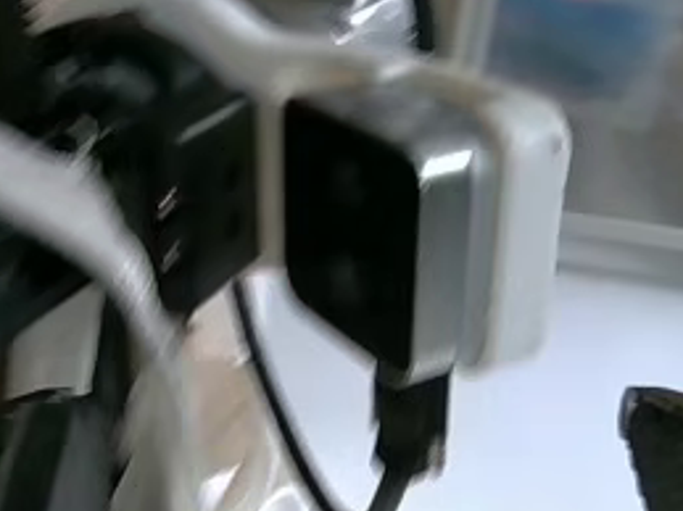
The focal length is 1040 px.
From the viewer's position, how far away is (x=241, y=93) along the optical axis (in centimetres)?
17.9

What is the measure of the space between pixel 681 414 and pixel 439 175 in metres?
0.062

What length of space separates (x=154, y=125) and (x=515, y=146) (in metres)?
0.061

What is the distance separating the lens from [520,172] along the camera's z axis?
158 mm

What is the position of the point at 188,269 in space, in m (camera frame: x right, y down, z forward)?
(-0.028, 0.003, 0.184)

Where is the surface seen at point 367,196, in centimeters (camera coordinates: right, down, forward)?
(0.4, -0.9, 16.1)

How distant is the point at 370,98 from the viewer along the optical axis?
0.547 feet

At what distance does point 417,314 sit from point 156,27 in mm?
77

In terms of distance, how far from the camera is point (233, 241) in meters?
0.186

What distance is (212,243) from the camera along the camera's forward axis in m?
0.184

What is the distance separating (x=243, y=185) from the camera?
182 mm

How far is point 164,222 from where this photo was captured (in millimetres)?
179

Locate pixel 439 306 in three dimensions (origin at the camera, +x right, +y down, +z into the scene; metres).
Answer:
(0.015, 0.008, 0.162)

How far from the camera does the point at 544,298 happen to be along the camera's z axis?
171 millimetres

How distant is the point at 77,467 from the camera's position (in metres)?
0.080
